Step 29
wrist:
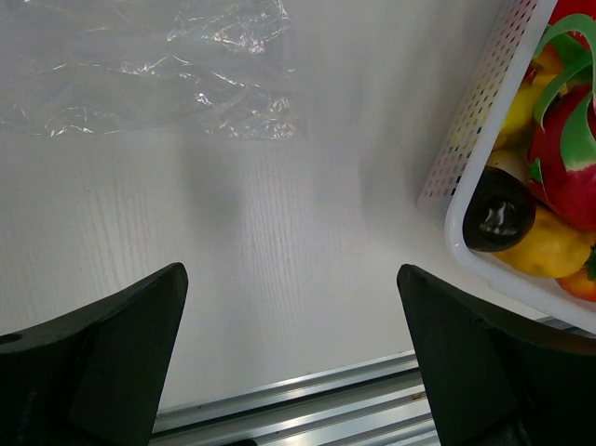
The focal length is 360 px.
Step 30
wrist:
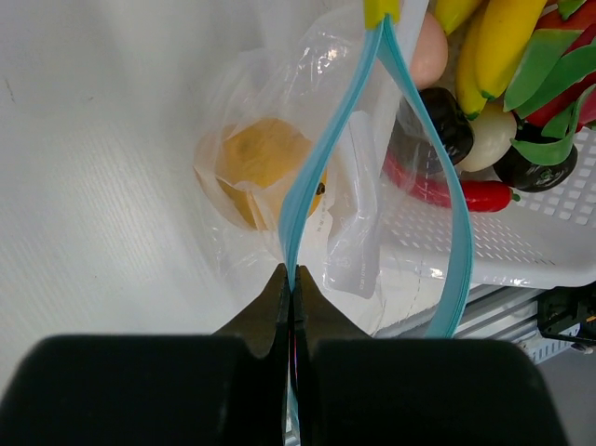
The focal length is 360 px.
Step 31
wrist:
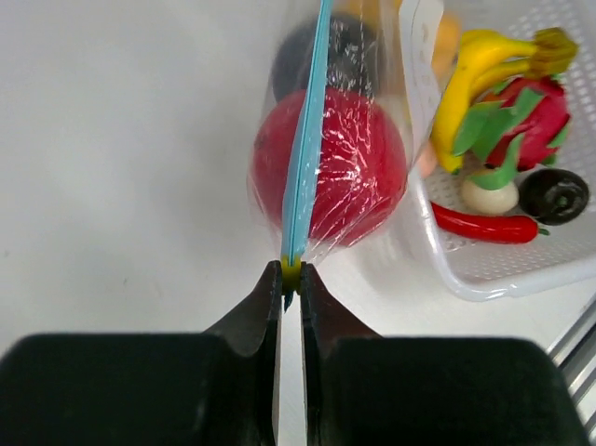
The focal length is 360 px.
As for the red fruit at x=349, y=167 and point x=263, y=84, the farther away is point x=263, y=84.
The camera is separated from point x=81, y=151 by 35.6 cm.
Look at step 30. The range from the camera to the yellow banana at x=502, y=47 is 23.5 cm.
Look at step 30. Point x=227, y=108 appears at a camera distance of 28.0 cm.
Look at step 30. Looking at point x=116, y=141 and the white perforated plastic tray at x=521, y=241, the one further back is the white perforated plastic tray at x=521, y=241.
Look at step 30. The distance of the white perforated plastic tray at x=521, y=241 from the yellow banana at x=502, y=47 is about 17.5 cm.
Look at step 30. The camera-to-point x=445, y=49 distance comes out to 26.1 cm.
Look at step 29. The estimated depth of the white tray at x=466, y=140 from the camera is 28.8 cm.
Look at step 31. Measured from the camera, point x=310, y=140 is 14.1 cm away.
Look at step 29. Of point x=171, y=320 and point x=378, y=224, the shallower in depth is point x=171, y=320.
